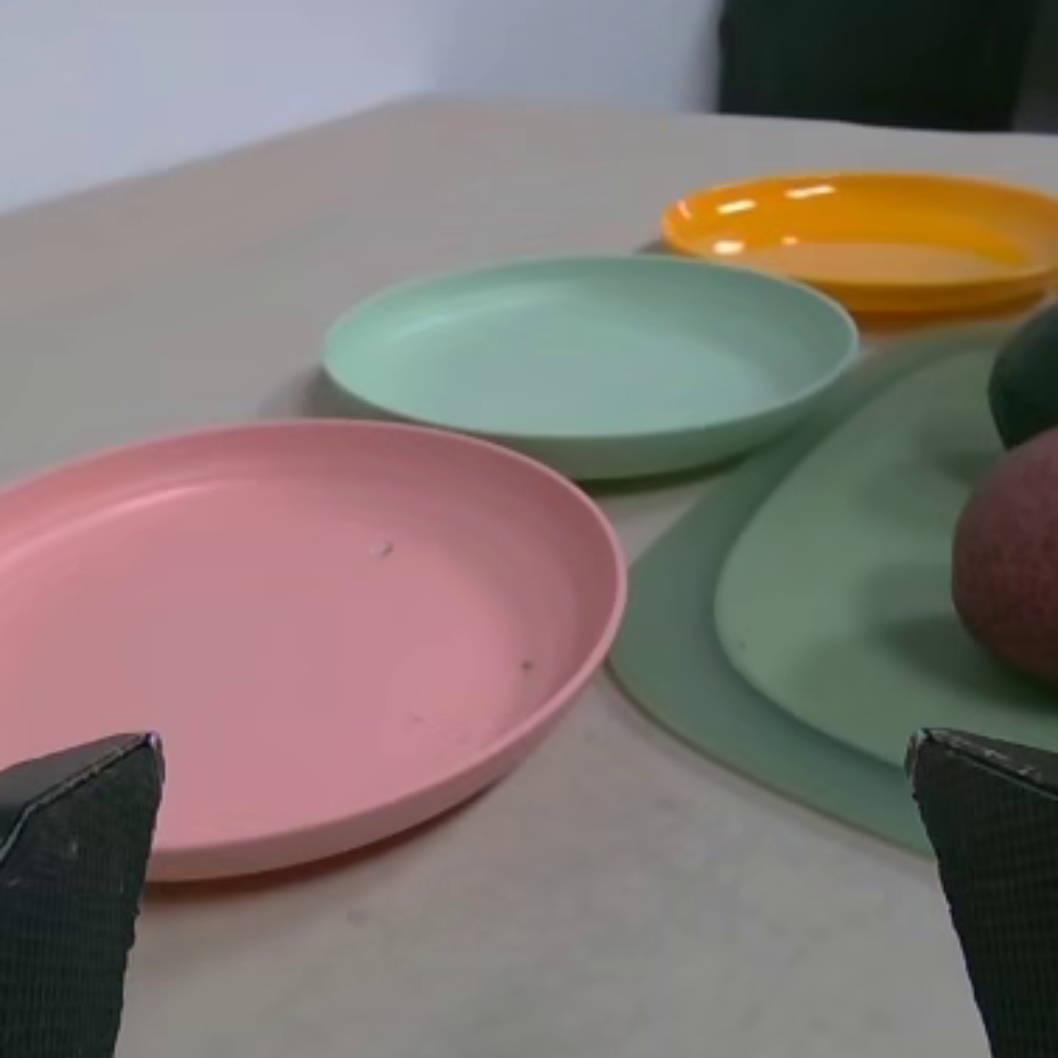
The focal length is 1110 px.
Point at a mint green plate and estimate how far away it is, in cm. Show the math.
Position in the image: (600, 362)
Endpoints: (326, 366), (843, 366)
Size in pixels = 843 - 326 = 517 px
Real size: about 17.8 cm
Distance from the camera = focal length * real size / size in pixels = 1110 * 17.8 / 517 = 38.2 cm
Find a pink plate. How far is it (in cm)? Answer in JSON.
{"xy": [354, 614], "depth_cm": 28.8}
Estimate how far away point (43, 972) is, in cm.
7.5
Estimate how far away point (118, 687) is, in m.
0.270
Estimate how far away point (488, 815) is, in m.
0.228
